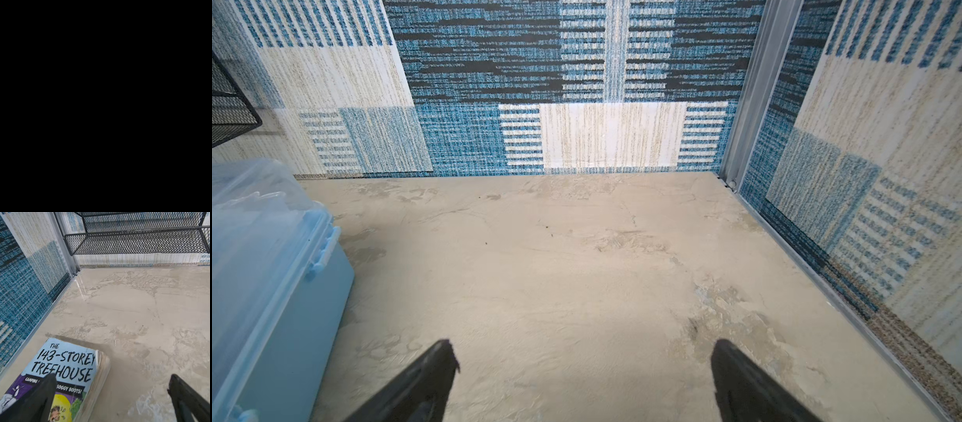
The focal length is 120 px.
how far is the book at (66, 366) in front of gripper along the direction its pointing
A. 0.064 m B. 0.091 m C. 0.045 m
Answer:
A.
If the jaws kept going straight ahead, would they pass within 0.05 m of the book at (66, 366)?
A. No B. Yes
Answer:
A.
